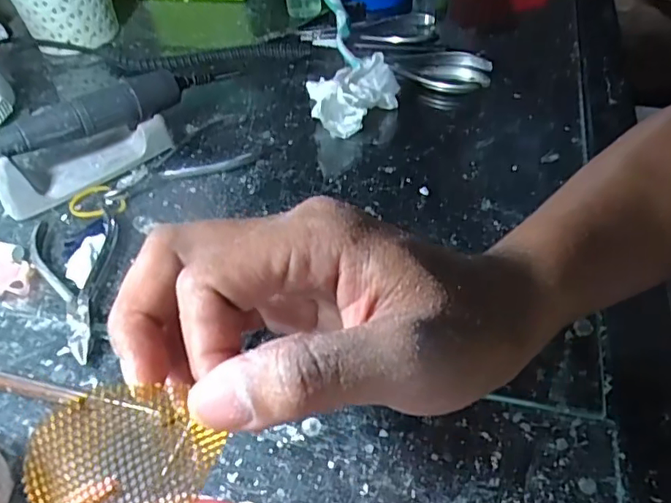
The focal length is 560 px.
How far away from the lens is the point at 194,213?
1.213 feet

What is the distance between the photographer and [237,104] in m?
0.459

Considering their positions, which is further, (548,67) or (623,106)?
(548,67)

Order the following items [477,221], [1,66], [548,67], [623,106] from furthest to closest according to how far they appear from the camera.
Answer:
[1,66], [548,67], [623,106], [477,221]

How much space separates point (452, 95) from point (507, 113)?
0.156 ft

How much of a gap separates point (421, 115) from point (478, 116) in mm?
43

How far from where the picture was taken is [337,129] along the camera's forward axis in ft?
1.344

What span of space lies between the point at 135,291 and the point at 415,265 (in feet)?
0.276

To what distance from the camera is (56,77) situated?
1.836ft

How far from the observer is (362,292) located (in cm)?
16.0

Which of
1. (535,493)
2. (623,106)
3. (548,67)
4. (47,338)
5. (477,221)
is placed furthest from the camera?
(548,67)

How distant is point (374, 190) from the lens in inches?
14.60

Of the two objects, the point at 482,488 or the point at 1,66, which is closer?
the point at 482,488

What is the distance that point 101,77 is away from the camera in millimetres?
566

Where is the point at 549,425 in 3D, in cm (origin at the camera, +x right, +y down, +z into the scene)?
(9.6, 7.9, 25.1)

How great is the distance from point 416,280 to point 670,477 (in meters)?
0.569

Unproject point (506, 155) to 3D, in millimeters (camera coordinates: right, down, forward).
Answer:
(117, -66, 381)

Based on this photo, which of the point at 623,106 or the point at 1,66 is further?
the point at 1,66

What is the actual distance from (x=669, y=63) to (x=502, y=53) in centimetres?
31.2

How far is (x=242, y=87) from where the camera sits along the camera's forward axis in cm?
47.0

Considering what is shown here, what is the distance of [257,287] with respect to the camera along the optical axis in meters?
0.157

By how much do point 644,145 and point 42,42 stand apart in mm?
532

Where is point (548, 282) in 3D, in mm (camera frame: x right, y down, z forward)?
(74, 11, 194)
